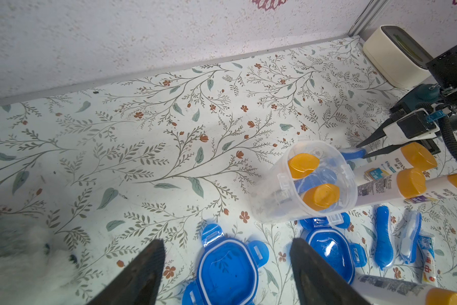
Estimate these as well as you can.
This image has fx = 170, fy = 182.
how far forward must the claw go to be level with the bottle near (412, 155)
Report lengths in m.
The bottle near (412, 155) is 0.169 m ahead.
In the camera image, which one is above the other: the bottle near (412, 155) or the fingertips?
The bottle near (412, 155) appears above the fingertips in the camera image.
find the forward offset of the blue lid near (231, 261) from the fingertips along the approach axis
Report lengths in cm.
That'd be 8.9 cm.
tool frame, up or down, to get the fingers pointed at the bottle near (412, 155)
Go down.
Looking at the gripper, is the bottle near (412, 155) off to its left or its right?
Confirmed: right.
